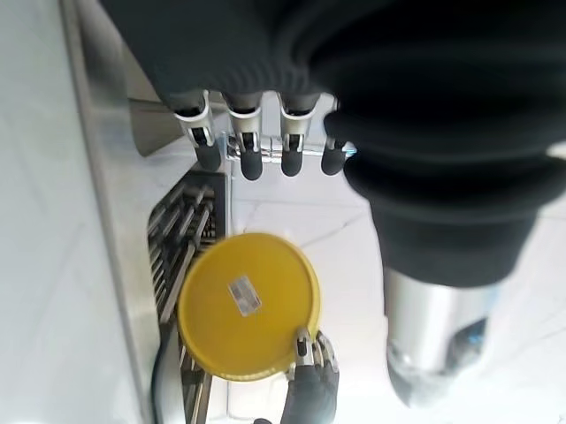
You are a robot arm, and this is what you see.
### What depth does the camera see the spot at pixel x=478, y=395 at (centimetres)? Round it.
88

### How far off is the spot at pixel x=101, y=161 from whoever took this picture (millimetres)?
115

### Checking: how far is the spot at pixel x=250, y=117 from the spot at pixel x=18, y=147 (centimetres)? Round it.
9

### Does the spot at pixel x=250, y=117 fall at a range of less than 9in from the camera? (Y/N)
Y

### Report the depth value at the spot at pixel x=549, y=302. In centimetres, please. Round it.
73

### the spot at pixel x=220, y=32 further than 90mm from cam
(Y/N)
N

